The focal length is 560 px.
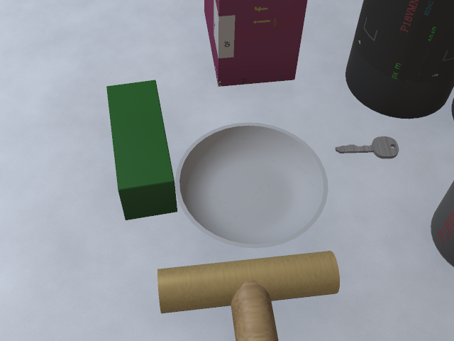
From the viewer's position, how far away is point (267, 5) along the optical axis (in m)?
0.406

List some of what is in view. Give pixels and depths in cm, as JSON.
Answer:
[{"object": "hammer", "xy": [248, 288], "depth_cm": 33.3}, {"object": "bowl", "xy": [251, 185], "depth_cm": 40.4}]

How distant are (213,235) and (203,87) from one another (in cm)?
15.4

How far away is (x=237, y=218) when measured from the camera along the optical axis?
387 mm

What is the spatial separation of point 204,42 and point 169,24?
0.131 ft

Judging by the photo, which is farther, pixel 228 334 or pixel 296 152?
pixel 296 152

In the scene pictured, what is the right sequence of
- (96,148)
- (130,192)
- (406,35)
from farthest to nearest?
(96,148) > (406,35) > (130,192)

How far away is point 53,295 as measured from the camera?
35.5cm

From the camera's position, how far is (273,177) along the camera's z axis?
40.8 centimetres

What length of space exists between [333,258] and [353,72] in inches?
6.95

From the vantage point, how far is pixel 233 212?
0.390 m

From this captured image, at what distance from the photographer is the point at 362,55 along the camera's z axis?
43.1 centimetres

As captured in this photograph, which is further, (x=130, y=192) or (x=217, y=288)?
(x=130, y=192)

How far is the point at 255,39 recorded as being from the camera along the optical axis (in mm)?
430

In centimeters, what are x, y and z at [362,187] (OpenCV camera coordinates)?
(9.9, 1.3, 40.9)

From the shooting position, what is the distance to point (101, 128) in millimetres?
438

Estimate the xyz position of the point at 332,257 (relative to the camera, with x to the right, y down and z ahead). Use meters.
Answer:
(0.065, 0.054, 0.346)

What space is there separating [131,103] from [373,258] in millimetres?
201
